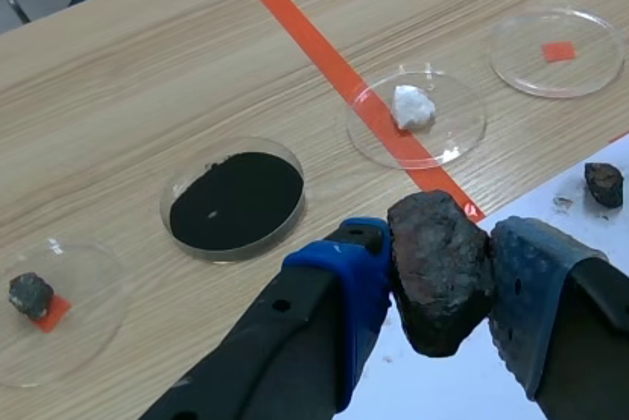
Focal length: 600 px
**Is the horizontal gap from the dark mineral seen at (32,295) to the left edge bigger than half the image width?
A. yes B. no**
B

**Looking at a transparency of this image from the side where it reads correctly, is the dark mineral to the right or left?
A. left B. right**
A

